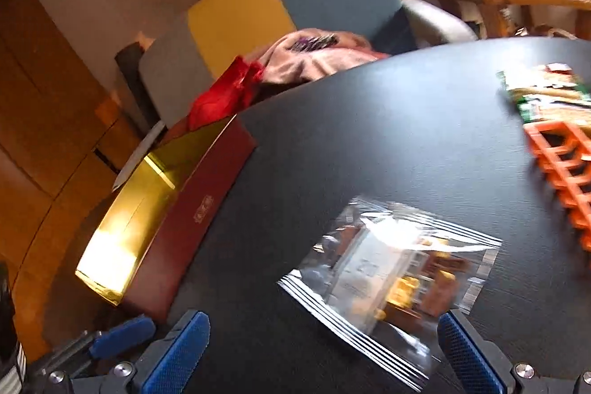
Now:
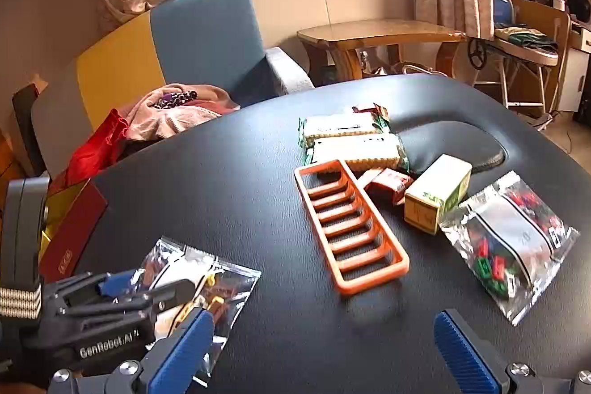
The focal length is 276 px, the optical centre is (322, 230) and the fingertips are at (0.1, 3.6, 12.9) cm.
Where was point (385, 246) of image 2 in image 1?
out of view
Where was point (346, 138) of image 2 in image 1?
[556, 99]
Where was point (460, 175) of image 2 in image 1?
out of view
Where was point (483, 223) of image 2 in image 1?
out of view
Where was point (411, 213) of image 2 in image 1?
out of view
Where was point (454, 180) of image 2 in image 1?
out of view
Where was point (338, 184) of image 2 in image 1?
[566, 148]
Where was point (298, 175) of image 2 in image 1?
[533, 133]
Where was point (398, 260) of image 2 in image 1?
out of view
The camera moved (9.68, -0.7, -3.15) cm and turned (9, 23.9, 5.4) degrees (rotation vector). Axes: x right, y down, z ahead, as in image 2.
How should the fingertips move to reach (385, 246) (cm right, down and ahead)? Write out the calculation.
Same point in image 1: out of view, so can't triangulate
Depth: about 19.7 cm
Right of the camera = (x - centre x) * depth / focal length = (385 - 322) * 19.7 / 276 = 4.5 cm
Down from the camera = (y - centre y) * depth / focal length = (246 - 230) * 19.7 / 276 = 1.1 cm
From the fingertips = (right, down, depth) - fingertips = (4.5, 1.1, 19.7) - (0.1, 3.6, 12.9) = (4.4, -2.5, 6.8) cm
Between the fingers? no
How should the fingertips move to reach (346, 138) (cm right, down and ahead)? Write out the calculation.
Same point in image 1: (556, 99)
Lens distortion: too large to triangulate
Depth: about 29.4 cm
Right of the camera: about 2.7 cm
Down from the camera: about -10.2 cm
From the fingertips = (right, down, depth) - fingertips = (2.7, -10.2, 29.4) - (0.1, 3.6, 12.9) = (2.6, -13.8, 16.5) cm
Between the fingers? no
